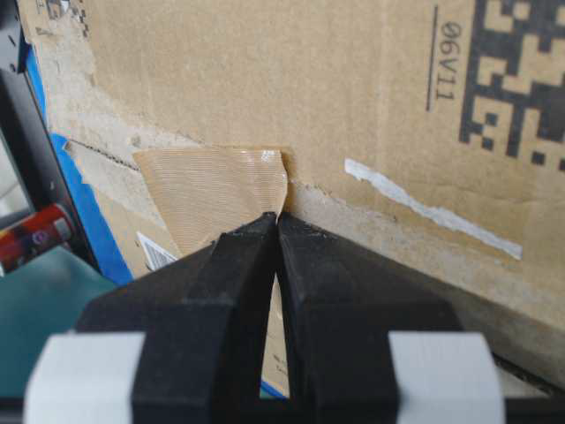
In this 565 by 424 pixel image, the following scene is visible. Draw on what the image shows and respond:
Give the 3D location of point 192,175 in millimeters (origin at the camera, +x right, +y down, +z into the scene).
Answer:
(-25, -10, 177)

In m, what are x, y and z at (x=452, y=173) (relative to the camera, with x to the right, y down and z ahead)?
(0.033, -0.006, 0.103)

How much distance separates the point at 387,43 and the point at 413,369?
0.059 metres

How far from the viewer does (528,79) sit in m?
0.085

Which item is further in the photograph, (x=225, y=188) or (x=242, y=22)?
(x=225, y=188)

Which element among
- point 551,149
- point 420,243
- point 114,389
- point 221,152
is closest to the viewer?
point 114,389

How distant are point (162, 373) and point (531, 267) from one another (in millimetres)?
72

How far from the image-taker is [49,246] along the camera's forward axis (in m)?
0.683

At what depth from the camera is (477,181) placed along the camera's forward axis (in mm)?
101

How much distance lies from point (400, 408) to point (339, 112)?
0.225ft

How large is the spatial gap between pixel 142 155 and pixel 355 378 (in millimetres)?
132

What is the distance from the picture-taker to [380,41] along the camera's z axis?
0.100 metres

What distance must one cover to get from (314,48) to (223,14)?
0.026 meters

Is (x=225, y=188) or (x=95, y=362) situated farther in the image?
(x=225, y=188)

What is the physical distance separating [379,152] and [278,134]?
30 mm

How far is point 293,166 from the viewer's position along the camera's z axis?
5.97 inches

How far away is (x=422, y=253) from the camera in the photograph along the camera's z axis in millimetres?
118

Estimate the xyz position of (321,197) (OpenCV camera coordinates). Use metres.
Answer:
(0.012, -0.003, 0.139)

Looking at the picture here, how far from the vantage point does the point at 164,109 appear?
0.163m

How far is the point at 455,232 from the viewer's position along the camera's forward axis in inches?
4.32

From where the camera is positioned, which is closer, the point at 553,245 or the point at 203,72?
the point at 553,245

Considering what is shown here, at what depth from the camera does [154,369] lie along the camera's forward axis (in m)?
0.064

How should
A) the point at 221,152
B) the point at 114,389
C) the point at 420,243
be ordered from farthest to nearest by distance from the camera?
the point at 221,152 > the point at 420,243 > the point at 114,389
